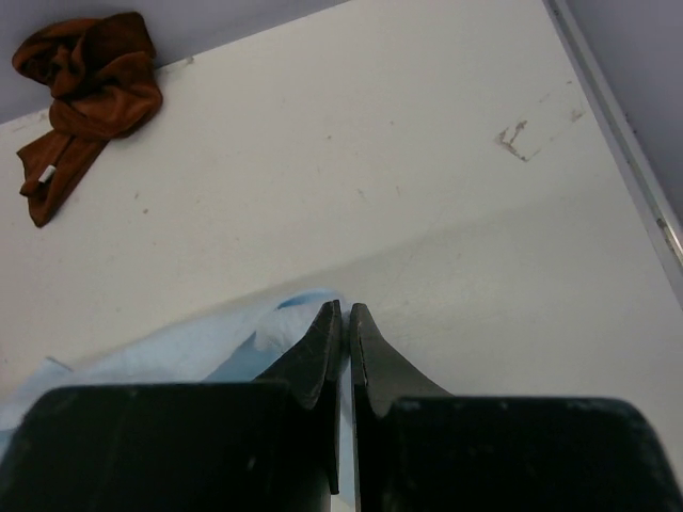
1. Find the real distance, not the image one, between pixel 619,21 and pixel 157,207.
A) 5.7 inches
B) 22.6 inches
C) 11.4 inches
B) 22.6 inches
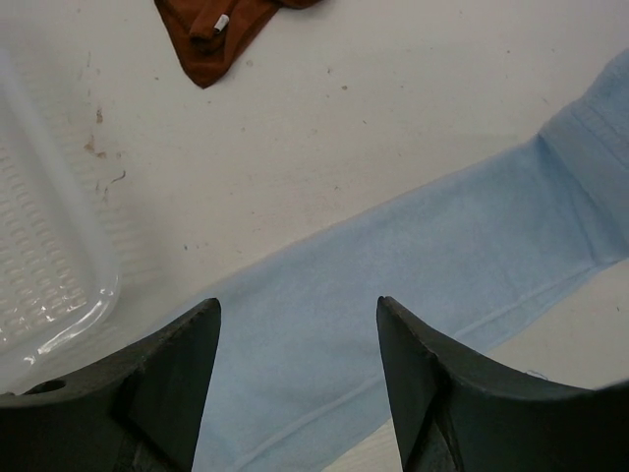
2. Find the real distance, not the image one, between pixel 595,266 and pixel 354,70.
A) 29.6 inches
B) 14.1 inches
B) 14.1 inches
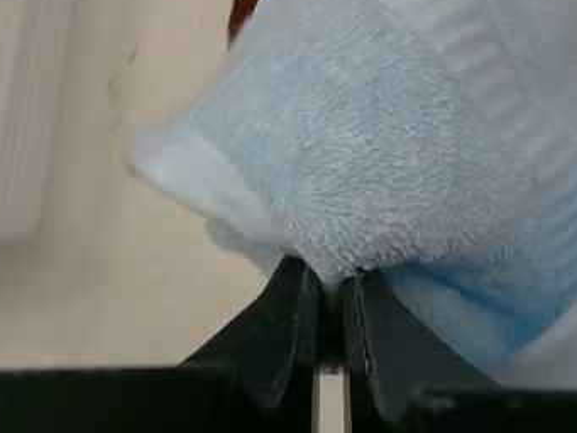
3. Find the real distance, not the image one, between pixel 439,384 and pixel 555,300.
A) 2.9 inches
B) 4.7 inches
B) 4.7 inches
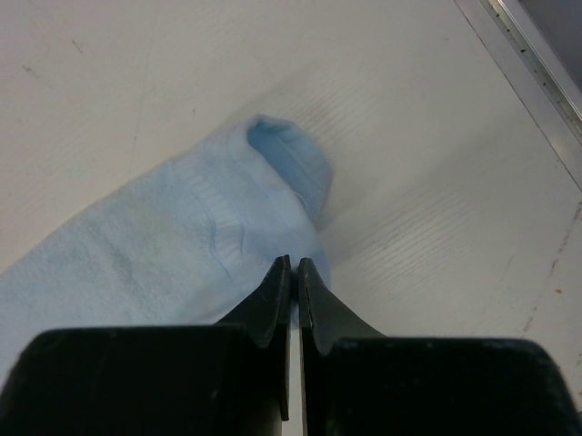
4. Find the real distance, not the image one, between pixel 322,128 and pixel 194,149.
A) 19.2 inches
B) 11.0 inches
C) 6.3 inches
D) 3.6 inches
D) 3.6 inches
